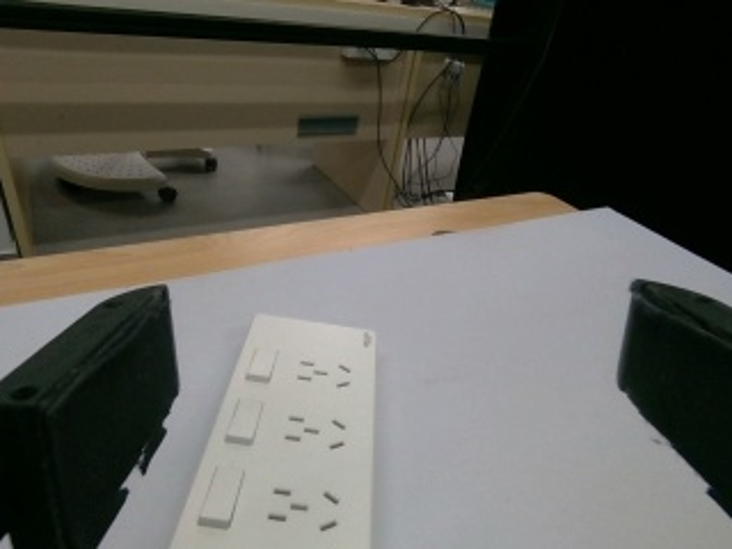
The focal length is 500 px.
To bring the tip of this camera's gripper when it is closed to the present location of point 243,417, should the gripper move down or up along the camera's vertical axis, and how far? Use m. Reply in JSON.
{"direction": "down", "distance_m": 0.069}

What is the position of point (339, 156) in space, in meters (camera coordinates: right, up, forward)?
(-0.111, 0.490, 2.068)

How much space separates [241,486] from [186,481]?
0.042 m

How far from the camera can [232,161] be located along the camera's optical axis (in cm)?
216.1

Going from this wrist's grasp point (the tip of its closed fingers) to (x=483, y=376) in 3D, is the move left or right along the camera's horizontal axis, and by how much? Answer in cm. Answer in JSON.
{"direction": "right", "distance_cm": 7.9}

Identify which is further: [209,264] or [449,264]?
[449,264]

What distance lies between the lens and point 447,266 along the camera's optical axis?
0.480m

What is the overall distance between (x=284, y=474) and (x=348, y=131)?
1488mm

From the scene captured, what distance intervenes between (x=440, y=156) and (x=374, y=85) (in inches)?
16.93

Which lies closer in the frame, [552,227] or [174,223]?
[552,227]

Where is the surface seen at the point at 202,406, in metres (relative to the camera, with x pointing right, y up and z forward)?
(-0.099, -0.080, 0.296)

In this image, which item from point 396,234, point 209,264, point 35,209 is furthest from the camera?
point 35,209

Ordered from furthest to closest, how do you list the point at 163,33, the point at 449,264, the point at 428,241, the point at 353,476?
the point at 163,33 → the point at 428,241 → the point at 449,264 → the point at 353,476

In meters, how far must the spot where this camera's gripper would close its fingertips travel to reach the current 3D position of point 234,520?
0.158

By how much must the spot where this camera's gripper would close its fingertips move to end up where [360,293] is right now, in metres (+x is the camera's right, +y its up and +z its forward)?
(-0.010, -0.009, 0.307)

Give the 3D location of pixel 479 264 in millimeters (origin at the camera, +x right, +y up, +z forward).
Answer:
(111, 10, 495)

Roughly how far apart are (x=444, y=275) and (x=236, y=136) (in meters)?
1.144

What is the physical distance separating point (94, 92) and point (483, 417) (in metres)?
1.260

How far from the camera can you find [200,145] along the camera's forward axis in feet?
4.579

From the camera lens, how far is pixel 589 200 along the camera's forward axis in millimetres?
1238

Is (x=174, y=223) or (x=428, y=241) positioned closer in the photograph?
(x=428, y=241)

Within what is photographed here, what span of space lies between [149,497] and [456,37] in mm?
1322

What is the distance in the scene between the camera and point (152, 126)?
4.274ft

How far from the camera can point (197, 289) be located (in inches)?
15.32

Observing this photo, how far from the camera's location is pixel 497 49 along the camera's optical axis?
139.1 centimetres

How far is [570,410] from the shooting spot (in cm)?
34.5

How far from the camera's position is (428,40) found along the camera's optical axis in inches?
48.90
